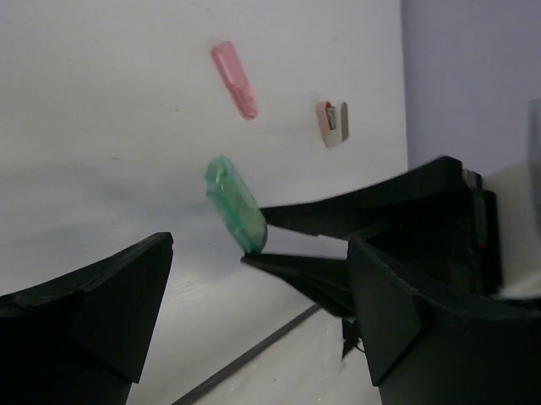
1. Measure the pink pen at (224, 54) for me, longest side. (in inches)
approx. 3.3 in
